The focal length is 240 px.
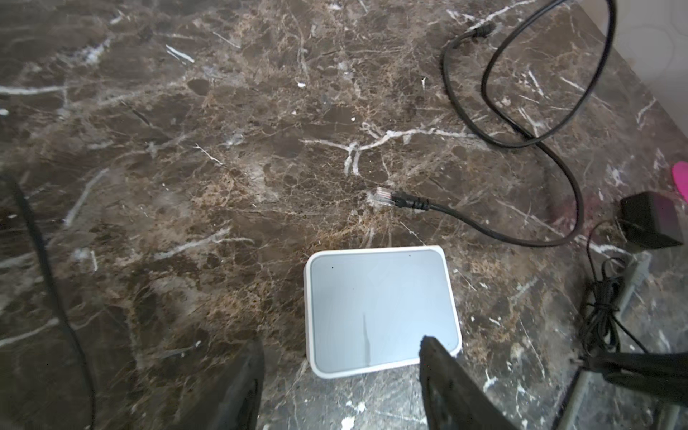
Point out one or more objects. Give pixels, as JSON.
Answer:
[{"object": "black network cable", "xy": [410, 204]}]

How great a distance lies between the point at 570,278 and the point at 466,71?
23.5cm

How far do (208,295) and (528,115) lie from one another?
0.38 metres

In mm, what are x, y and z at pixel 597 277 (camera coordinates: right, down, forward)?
(255, 58, 237)

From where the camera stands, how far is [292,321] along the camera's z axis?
0.16 meters

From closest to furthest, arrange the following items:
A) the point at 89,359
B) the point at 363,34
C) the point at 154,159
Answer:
the point at 89,359
the point at 154,159
the point at 363,34

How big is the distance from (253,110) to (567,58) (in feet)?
1.48

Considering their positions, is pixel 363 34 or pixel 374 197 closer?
pixel 374 197

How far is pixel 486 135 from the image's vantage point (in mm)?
256

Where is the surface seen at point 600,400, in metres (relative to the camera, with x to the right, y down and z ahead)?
(0.214, 0.143, 0.198)

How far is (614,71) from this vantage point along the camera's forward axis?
0.37 meters

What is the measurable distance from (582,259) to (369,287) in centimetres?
23.7

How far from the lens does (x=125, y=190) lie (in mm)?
165

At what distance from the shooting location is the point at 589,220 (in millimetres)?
259

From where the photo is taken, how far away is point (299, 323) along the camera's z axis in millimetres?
164

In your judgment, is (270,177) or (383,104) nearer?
(270,177)

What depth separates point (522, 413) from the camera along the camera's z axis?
0.18 meters

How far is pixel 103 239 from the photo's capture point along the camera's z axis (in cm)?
15.3
